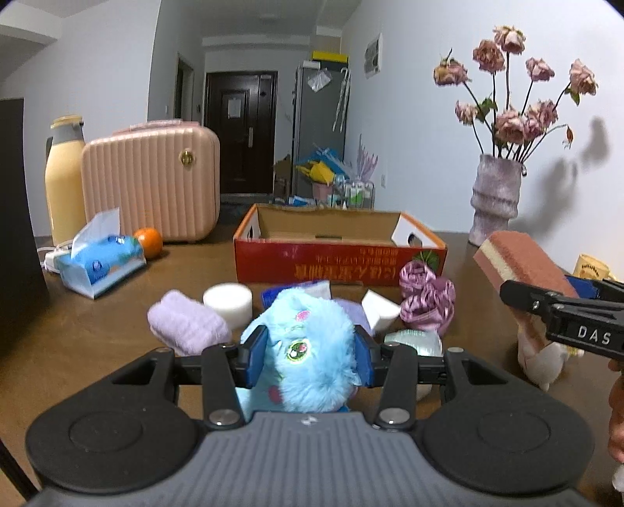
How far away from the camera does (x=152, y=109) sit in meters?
2.25

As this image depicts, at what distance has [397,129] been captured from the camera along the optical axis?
5.532 feet

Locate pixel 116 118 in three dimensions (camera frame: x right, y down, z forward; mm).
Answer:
(-1840, -1348, 2076)

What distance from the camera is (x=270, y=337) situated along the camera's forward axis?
13.8 centimetres

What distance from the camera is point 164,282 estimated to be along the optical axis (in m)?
0.41

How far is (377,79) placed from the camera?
1.92 meters

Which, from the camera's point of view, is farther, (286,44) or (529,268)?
(286,44)

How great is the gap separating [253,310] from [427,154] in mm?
1346

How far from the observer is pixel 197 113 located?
3.85 meters

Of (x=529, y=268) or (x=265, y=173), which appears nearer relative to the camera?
(x=529, y=268)

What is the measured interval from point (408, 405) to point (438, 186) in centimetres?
139.8

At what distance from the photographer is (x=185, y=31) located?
8.367ft

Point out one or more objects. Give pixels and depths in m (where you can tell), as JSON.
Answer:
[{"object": "open red cardboard box", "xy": [339, 257], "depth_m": 0.417}, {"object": "yellow-and-white plush", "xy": [542, 355]}, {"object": "white wedge sponge", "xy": [380, 312], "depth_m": 0.305}, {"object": "orange", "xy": [149, 243], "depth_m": 0.471}, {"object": "pink case", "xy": [152, 187], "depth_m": 0.497}, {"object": "white round sponge", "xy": [228, 302], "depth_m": 0.321}]

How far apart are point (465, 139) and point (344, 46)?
2.66 metres

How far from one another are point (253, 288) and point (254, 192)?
15.187 feet

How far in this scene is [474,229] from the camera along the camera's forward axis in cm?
68.0

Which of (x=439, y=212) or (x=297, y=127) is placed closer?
(x=439, y=212)

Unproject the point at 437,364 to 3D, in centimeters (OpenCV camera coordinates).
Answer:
(4.6, 3.7, 9.4)
